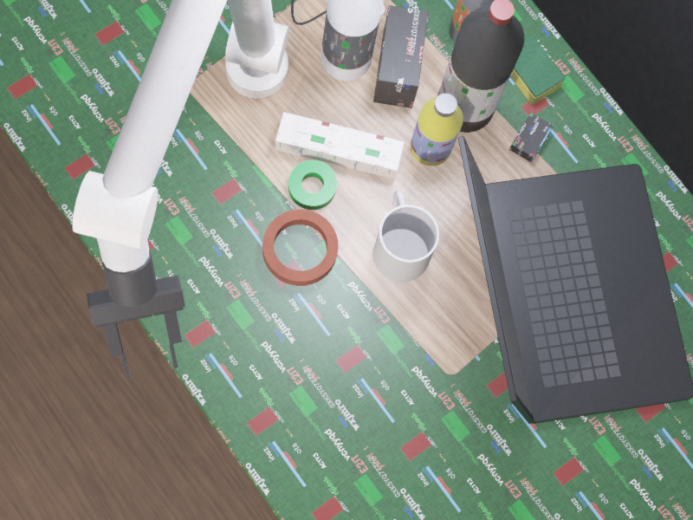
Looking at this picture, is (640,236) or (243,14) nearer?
(243,14)

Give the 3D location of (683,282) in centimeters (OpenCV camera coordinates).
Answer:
(48.8, 3.2, 204.0)

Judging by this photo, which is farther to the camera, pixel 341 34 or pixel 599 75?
pixel 599 75

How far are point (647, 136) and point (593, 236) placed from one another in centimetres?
59.3

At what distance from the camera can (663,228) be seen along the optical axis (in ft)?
6.77

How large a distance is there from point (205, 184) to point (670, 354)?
706mm

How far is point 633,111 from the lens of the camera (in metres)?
2.55

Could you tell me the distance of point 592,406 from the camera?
6.438ft

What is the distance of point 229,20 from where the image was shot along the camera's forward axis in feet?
6.92

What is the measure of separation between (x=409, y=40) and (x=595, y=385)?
558 millimetres

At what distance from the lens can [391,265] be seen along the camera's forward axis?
1.95m

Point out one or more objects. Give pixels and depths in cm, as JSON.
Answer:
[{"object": "bottle", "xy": [437, 130], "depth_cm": 194.7}]

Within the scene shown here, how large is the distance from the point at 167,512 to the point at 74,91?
33.05 inches

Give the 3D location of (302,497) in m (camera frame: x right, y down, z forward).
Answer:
(-0.059, 0.322, 1.912)

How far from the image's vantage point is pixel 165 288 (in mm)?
1637

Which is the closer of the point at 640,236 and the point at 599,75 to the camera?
the point at 640,236

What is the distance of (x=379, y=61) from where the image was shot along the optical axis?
2057mm

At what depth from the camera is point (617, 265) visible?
2025mm
